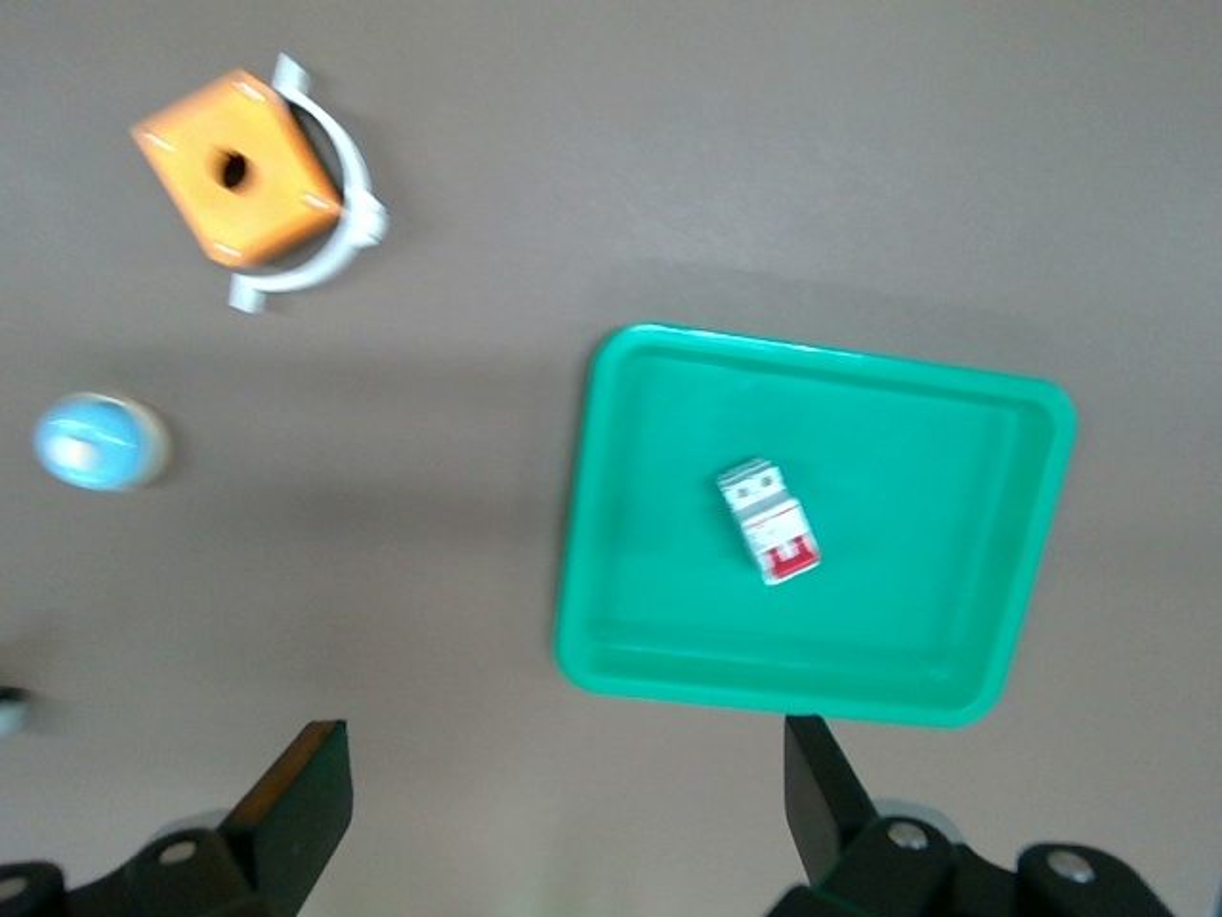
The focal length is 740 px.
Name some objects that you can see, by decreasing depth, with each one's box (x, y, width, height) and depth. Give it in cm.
green plastic tray: [556, 325, 519, 401]; 52.6 cm
white curved plastic bracket: [229, 53, 159, 260]; 45.8 cm
blue round lid jar: [34, 394, 136, 97]; 45.8 cm

